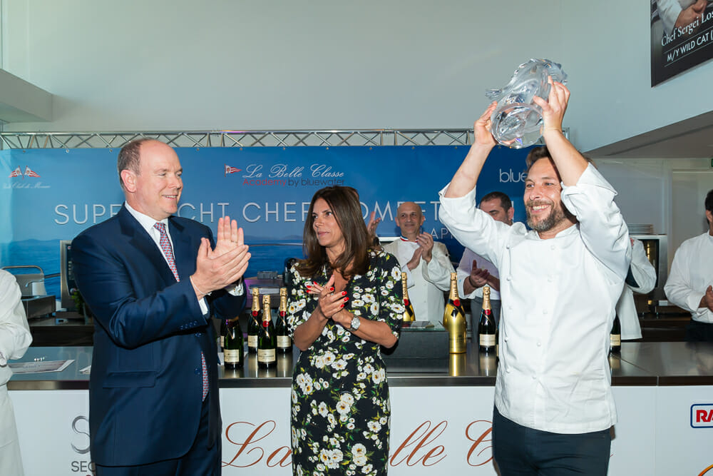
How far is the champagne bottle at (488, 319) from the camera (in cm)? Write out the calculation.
Endpoints: (487, 285), (487, 352)
Physical size ≈ 30.7 cm
Size in the image = 352 − 285 = 67 px
Focal length ≈ 510 px
Depth = focal length × physical size / size in the image = 510 × 30.7 / 67 = 233.7 cm
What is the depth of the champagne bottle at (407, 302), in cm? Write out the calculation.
Endpoints: (406, 272), (408, 325)
Physical size ≈ 28.8 cm
Size in the image = √((408 − 406)² + (325 − 272)²) = 53 px
Depth = focal length × physical size / size in the image = 510 × 28.8 / 53 = 277.1 cm
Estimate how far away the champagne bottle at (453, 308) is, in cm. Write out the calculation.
Endpoints: (455, 272), (454, 354)
Physical size ≈ 38.0 cm
Size in the image = √((455 − 454)² + (354 − 272)²) = 82 px
Depth = focal length × physical size / size in the image = 510 × 38.0 / 82 = 236.3 cm
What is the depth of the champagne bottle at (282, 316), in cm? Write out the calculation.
Endpoints: (279, 288), (286, 352)
Physical size ≈ 29.4 cm
Size in the image = √((286 − 279)² + (352 − 288)²) = 64 px
Depth = focal length × physical size / size in the image = 510 × 29.4 / 64 = 234.3 cm
